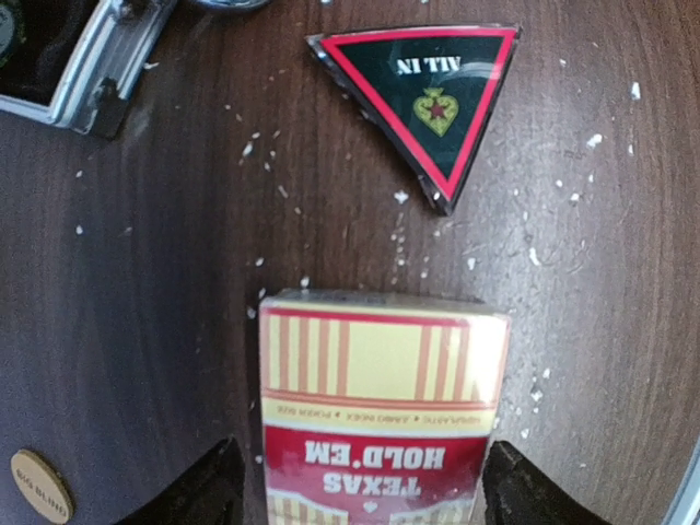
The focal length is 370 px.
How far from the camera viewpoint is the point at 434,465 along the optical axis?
0.308ft

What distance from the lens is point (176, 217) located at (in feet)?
0.36

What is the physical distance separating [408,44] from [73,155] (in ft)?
0.42

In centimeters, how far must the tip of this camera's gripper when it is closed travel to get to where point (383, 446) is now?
0.8

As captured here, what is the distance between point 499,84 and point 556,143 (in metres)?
0.03

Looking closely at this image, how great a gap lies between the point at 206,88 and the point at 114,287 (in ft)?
0.25

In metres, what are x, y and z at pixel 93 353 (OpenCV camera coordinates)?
(-0.105, 0.032, 0.117)

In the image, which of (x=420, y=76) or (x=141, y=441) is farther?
(x=141, y=441)

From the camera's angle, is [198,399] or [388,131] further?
[198,399]

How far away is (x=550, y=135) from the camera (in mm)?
103

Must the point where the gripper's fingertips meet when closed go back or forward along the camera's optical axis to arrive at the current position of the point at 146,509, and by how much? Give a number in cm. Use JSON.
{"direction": "back", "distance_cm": 3.8}

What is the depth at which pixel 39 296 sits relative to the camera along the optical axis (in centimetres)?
11.6

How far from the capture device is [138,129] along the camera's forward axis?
10.8 cm

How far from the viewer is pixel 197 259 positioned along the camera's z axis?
112 millimetres

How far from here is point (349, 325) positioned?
90 millimetres

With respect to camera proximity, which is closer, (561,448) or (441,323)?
(441,323)

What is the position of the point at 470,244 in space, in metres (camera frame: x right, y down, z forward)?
(0.034, -0.009, 0.108)

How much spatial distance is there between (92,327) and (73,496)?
106 mm

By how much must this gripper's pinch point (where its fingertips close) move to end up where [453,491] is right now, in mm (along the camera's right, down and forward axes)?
(27, 12, 2)

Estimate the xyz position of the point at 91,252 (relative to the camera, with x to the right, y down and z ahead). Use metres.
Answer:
(-0.100, -0.008, 0.113)

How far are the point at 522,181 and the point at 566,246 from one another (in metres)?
0.03

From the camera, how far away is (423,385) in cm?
9.1

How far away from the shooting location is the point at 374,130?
0.11 meters

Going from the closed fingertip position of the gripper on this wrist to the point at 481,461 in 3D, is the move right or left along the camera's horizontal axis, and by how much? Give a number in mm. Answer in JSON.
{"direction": "right", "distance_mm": 35}
